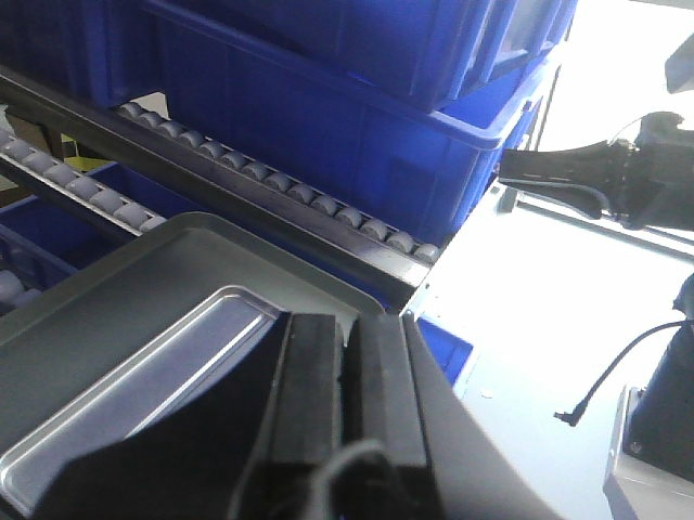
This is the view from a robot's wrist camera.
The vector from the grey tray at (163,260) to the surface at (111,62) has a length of 33cm.
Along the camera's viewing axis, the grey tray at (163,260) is 50cm out.
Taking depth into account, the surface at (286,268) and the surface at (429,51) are 25cm apart.
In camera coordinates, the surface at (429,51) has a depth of 51cm.
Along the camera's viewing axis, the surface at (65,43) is 67cm out.
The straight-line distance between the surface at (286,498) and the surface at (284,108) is 60cm.
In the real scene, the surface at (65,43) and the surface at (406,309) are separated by 53cm, point to point.
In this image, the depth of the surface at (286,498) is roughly 7cm.
